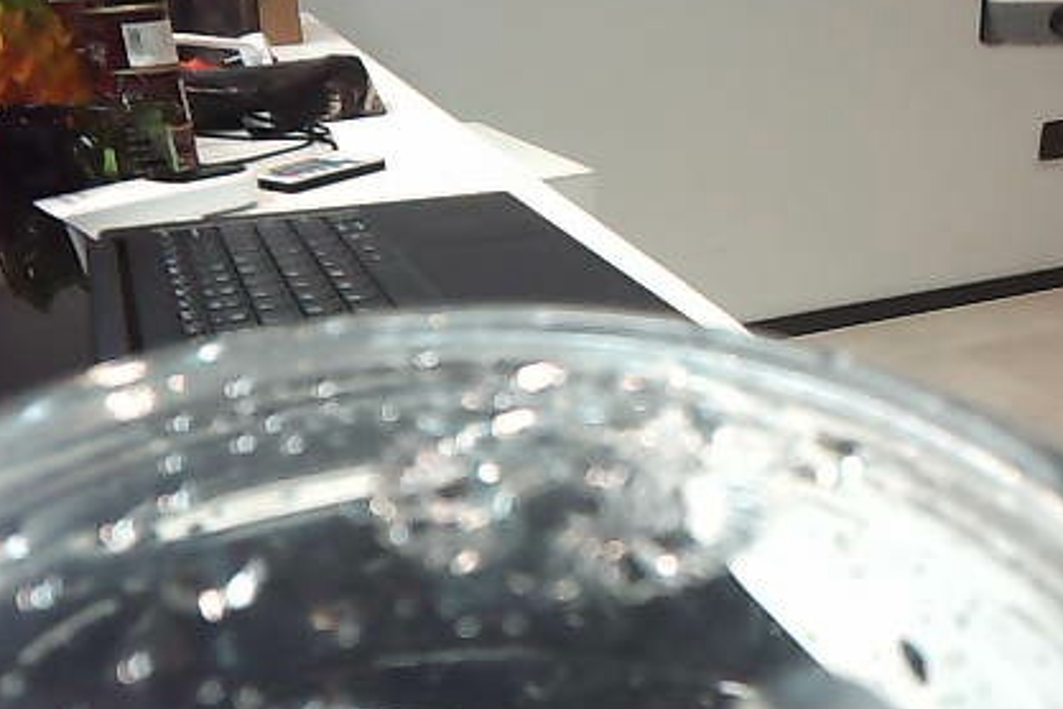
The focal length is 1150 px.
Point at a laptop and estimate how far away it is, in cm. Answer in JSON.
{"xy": [253, 271], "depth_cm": 53.0}
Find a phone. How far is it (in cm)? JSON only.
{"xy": [322, 169], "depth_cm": 75.1}
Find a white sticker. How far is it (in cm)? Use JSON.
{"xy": [146, 42], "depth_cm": 70.8}
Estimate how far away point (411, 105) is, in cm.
98.6
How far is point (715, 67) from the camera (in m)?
2.120
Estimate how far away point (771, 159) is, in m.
2.260
